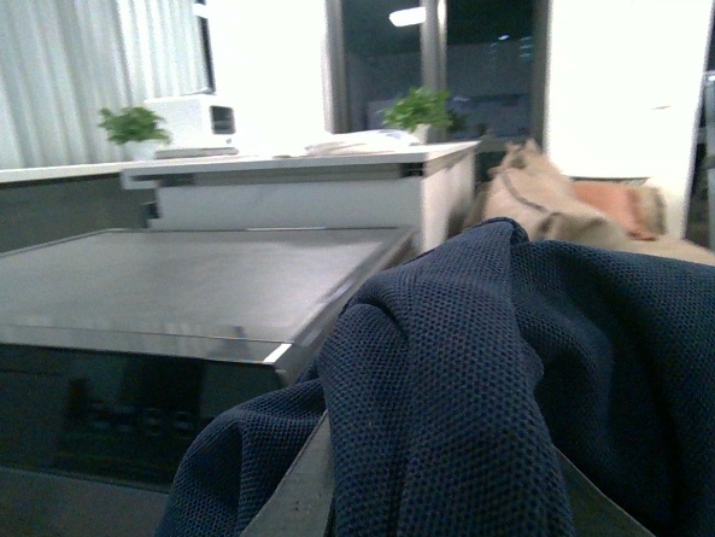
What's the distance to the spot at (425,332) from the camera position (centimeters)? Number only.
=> 7.0
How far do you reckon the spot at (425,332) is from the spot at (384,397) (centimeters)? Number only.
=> 1.1
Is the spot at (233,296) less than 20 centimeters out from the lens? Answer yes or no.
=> no
